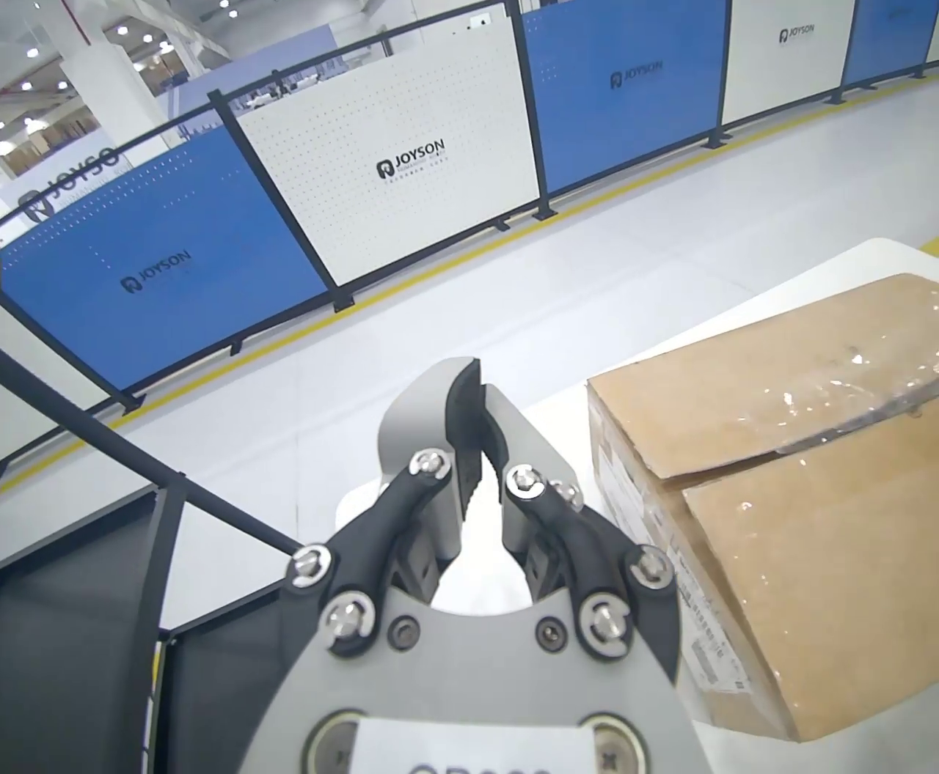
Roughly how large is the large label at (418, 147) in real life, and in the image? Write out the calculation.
Physical size ≈ 141.1 cm
Edges: (287, 201), (524, 104)
Size in the image = √((524 − 287)² + (201 − 104)²) = 256 px
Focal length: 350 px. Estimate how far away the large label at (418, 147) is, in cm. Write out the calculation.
Distance = focal length × physical size ÷ size in the image = 350 × 141.1 ÷ 256 = 192.9 cm
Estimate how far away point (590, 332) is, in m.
1.463
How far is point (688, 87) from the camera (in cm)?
214.7
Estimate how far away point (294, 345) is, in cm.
205.6
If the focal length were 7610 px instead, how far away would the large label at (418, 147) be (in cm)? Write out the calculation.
Distance = focal length × physical size ÷ size in the image = 7610 × 141.1 ÷ 256 = 4194.4 cm
